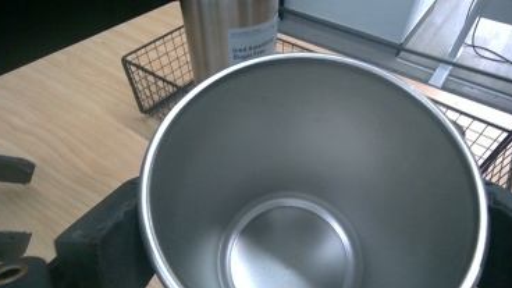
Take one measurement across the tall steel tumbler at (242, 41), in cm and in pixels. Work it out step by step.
True size ≈ 7.9 cm
Edges: (188, 41), (276, 41)
Size in the image = 276 - 188 = 88 px
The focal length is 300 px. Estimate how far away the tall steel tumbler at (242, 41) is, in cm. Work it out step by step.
Distance = focal length · true size / size in the image = 300 · 7.9 / 88 = 26.9 cm
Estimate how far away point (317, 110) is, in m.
0.098
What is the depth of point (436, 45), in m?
1.823
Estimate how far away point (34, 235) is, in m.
0.270
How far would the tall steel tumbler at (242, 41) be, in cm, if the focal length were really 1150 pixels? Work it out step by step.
Distance = focal length · true size / size in the image = 1150 · 7.9 / 88 = 103.2 cm
